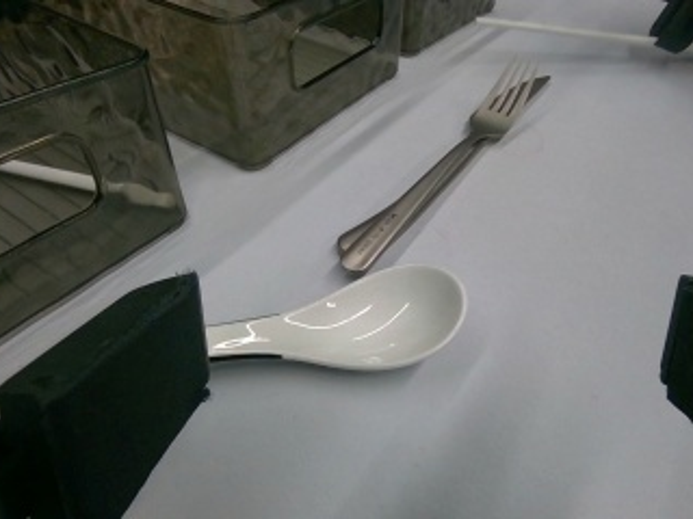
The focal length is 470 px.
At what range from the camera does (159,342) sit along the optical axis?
7.3 centimetres

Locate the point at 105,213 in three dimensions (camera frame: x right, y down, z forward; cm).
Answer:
(-9.2, -1.8, 19.1)

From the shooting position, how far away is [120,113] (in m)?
0.176

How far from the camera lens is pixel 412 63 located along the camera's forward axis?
343mm

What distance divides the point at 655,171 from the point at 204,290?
0.838 ft

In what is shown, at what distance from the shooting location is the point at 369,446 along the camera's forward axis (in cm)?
15.6

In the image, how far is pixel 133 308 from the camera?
0.245ft

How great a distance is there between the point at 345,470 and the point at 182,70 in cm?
19.2

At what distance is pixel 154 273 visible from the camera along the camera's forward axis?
0.206 meters

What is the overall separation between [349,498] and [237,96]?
175mm

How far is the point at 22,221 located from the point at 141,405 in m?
0.193

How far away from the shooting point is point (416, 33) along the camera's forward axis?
0.340 metres

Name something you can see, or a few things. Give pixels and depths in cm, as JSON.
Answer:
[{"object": "white ceramic spoon", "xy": [367, 321], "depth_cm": 18.9}, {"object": "metal fork", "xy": [442, 167], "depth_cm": 25.1}]

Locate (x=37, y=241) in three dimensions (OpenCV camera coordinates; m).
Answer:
(-0.107, -0.006, 0.175)

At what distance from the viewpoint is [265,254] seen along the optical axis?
8.44 inches

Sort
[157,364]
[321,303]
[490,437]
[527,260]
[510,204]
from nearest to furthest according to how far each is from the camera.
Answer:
1. [157,364]
2. [490,437]
3. [321,303]
4. [527,260]
5. [510,204]

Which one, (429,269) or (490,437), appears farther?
(429,269)

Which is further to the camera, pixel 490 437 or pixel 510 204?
pixel 510 204
